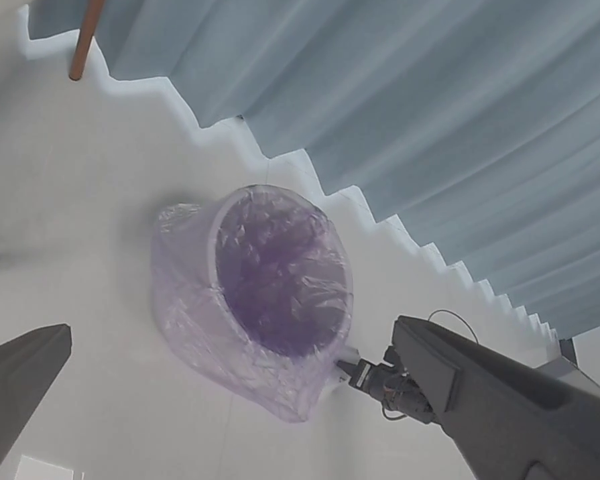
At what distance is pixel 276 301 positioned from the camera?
49.5 cm

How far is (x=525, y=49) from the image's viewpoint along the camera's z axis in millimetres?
530

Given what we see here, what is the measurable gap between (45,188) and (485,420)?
60.4cm

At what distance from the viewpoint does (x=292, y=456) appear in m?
0.62

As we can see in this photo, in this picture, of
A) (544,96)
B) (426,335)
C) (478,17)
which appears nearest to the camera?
(426,335)

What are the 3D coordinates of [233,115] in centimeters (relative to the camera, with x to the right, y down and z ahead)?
(-15.1, -28.9, 76.6)

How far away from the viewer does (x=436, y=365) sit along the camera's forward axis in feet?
0.28

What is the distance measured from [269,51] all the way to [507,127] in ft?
1.90

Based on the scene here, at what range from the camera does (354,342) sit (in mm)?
843

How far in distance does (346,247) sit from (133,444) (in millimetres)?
664

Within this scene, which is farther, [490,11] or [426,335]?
[490,11]

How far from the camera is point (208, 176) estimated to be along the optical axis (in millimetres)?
708

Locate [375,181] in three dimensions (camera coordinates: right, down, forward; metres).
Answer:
(0.218, -0.160, 0.989)

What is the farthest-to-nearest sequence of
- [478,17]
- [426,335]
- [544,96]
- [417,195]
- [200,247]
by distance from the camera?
[417,195] → [544,96] → [478,17] → [200,247] → [426,335]

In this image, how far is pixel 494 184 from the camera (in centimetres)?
91.7

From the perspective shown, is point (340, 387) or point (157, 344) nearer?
point (157, 344)

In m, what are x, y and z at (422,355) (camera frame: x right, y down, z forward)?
(0.032, 0.031, 0.092)

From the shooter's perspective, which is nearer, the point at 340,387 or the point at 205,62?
the point at 205,62

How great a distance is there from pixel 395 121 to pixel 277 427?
650mm

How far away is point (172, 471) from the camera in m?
0.47

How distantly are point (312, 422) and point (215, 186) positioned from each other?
516 millimetres

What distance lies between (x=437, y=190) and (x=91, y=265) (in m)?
0.81

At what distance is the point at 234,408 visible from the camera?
58.1cm
